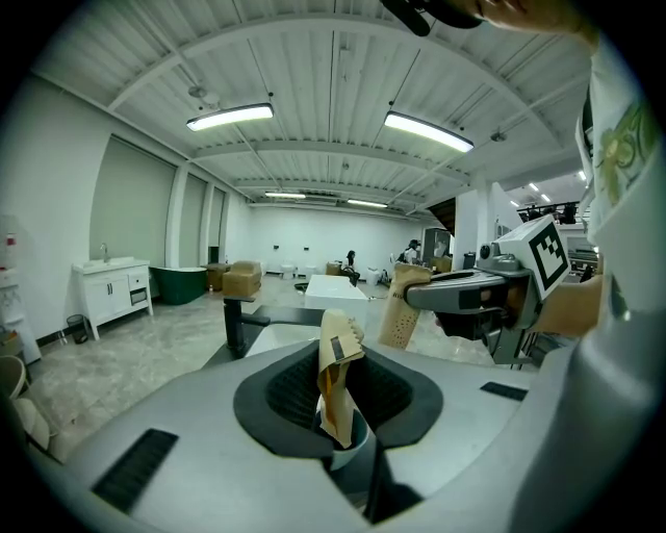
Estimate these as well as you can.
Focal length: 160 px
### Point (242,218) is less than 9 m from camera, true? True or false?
True

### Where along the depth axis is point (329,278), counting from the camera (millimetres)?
3144

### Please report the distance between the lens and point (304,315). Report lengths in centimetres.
84.8

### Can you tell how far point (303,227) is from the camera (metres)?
5.146

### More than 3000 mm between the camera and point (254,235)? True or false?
True

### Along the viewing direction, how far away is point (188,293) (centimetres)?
241.2

